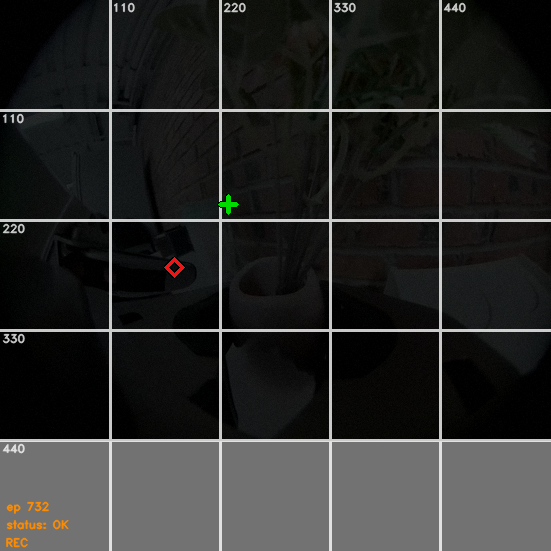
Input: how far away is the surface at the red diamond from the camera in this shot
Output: around 103 millimeters
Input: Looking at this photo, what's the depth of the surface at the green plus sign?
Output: around 291 millimeters
